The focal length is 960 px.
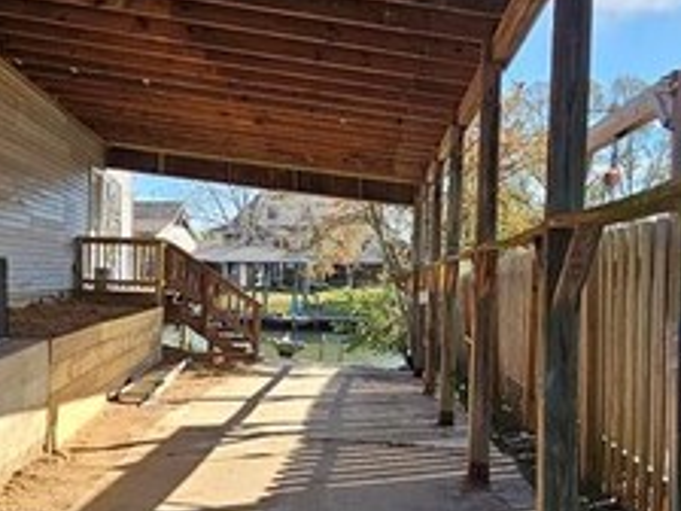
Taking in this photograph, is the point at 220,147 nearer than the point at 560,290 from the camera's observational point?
No

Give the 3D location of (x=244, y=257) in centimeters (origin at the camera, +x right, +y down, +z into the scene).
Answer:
(-367, 7, 3591)

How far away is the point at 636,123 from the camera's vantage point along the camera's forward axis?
21.4 ft

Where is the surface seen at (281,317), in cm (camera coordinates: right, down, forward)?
(-225, 231, 3528)

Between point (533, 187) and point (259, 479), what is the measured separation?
16.3 meters

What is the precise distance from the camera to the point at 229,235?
132 ft

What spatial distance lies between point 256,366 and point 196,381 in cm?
240

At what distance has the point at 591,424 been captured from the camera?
5.68m

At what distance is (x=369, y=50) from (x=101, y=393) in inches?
147

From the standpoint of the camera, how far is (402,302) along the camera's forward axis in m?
20.1

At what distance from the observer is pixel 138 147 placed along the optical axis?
14.9 metres

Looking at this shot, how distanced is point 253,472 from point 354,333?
19388 millimetres

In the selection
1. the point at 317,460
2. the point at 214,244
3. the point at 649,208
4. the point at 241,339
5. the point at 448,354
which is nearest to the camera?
the point at 649,208

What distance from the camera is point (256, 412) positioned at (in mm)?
8509

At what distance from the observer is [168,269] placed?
45.1 ft

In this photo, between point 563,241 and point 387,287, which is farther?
point 387,287

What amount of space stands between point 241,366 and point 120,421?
18.2ft

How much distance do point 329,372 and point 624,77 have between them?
48.8ft

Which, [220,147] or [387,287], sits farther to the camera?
[387,287]

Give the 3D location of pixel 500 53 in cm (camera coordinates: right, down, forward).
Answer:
(102, -132, 641)

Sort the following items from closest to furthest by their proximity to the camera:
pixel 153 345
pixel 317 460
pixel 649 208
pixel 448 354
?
1. pixel 649 208
2. pixel 317 460
3. pixel 448 354
4. pixel 153 345

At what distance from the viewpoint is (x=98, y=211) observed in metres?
15.0

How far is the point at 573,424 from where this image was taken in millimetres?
3588
